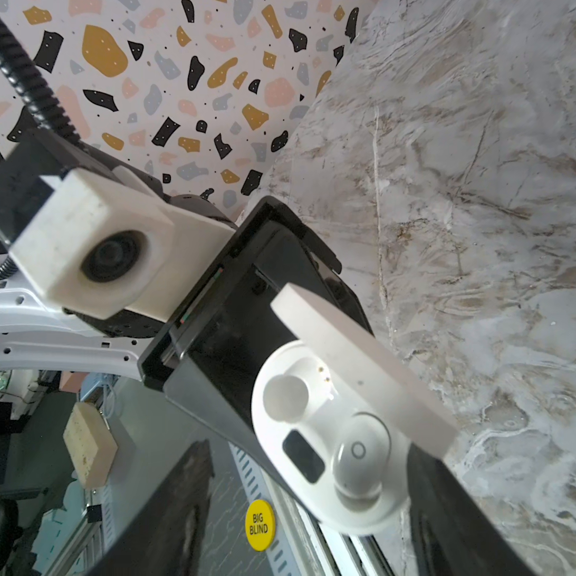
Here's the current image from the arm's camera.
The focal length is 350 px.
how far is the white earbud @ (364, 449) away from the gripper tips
1.9 cm away.
